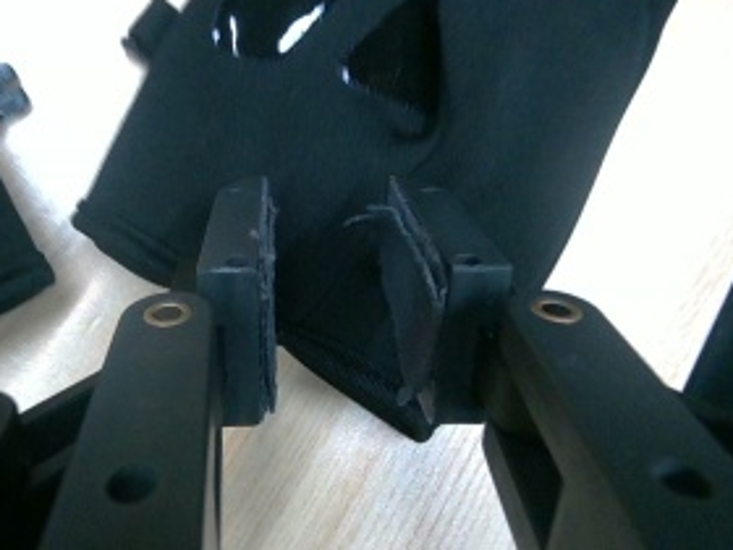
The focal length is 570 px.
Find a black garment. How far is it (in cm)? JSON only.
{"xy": [438, 66], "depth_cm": 11.8}
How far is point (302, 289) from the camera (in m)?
0.101
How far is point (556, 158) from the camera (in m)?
0.120
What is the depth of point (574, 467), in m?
0.055
